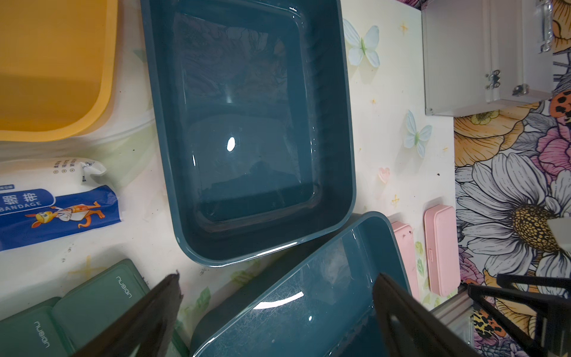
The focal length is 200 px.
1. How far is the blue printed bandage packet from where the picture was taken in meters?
The range from the camera to the blue printed bandage packet is 0.191m.
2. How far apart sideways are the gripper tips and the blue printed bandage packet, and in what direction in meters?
The arm's lateral step to align the jaws with the blue printed bandage packet is 0.213m to the left.
